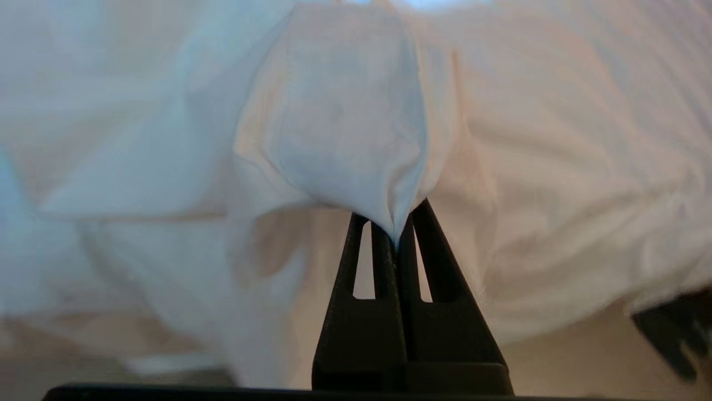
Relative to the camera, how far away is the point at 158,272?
0.231 metres

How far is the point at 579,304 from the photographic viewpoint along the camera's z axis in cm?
50.1

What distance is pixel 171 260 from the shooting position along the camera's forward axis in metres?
0.231

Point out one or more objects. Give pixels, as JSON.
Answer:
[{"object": "duvet", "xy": [345, 117]}]

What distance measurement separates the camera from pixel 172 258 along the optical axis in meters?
0.231
